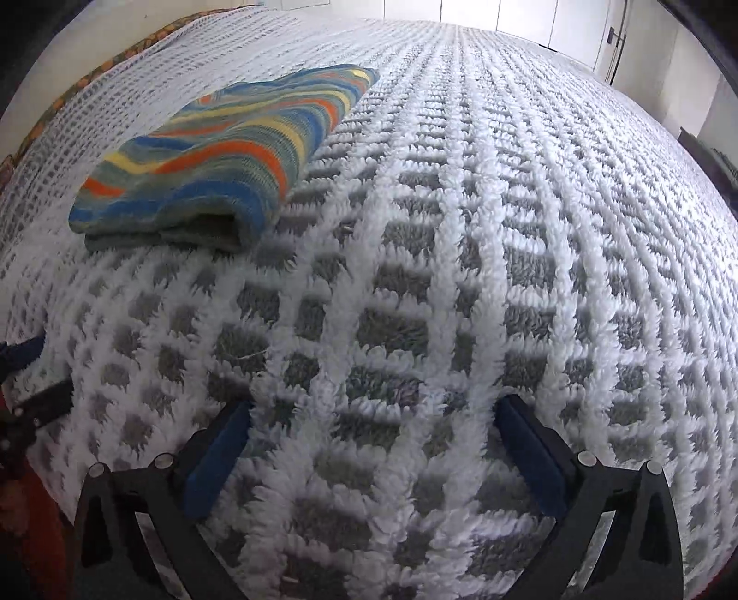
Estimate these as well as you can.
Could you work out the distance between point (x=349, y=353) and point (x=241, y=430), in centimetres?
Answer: 5.0 centimetres or so.
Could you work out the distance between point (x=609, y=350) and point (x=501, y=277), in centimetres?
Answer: 6.4 centimetres or so.
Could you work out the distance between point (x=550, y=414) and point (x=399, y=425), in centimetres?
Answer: 5.9 centimetres or so.
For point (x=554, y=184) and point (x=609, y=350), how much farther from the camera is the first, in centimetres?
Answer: Around 6.2 centimetres, I think.
